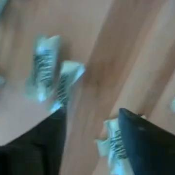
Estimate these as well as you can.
In the wrist view, how should the gripper be shifted to sit in line with the crumpled packet near (111, 146)? Answer in centimeters. No need to be exact.
=> You'd go 2 cm to the right and 6 cm down.
Teleop check — nudging the hand 2 cm forward, would it still be short of the crumpled packet near (111, 146)? True or false?
=> true
